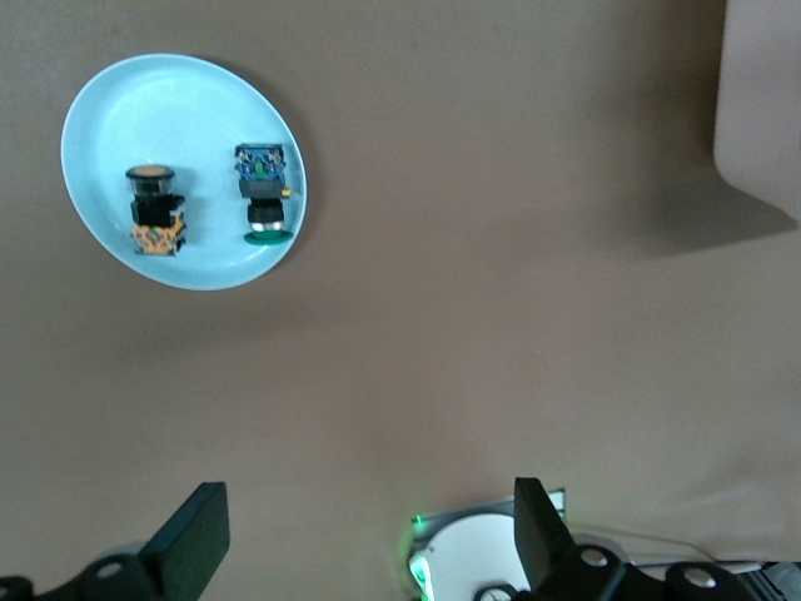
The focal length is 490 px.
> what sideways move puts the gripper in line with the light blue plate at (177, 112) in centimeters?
left 16.7 cm
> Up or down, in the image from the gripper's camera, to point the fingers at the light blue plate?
up
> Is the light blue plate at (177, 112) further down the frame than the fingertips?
no
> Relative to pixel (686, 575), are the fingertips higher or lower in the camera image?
higher
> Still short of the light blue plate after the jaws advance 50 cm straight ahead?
no
